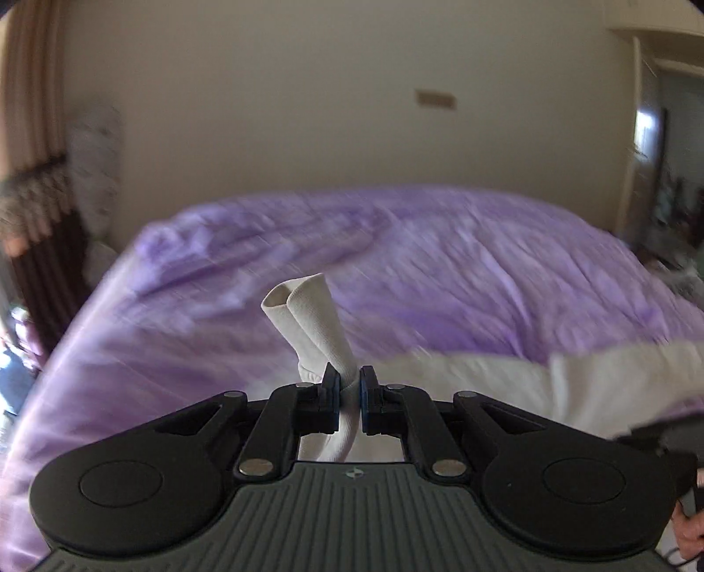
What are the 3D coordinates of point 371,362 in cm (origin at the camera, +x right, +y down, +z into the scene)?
(2.5, 9.4, 44.3)

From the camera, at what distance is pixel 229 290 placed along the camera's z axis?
546 mm

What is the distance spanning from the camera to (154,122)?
1378mm

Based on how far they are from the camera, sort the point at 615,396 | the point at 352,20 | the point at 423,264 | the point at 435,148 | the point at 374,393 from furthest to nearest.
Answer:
the point at 435,148 → the point at 352,20 → the point at 423,264 → the point at 615,396 → the point at 374,393

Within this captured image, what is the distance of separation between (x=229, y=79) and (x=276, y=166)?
1.889ft

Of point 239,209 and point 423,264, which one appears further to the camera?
point 239,209

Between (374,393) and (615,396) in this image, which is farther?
(615,396)

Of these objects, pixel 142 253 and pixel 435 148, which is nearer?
pixel 142 253

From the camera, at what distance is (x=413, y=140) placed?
173.0 cm

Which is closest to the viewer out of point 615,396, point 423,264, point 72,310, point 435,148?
point 615,396

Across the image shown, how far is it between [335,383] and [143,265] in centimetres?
73.6

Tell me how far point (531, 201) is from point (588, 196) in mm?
1644

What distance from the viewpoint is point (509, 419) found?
3.15 inches

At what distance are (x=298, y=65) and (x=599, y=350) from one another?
177.6cm

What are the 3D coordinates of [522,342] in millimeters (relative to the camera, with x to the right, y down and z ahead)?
(268, 77, 470)

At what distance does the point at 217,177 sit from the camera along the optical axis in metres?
1.629

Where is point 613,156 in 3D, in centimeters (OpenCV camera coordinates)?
(211.8, -111.5, 187.9)

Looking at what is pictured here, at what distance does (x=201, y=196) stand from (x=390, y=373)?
1649 mm

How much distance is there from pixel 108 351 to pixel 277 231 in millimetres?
488

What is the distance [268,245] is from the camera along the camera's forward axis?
695 mm

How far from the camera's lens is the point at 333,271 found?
646 millimetres

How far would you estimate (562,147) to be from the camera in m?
1.816

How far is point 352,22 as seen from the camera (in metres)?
1.330
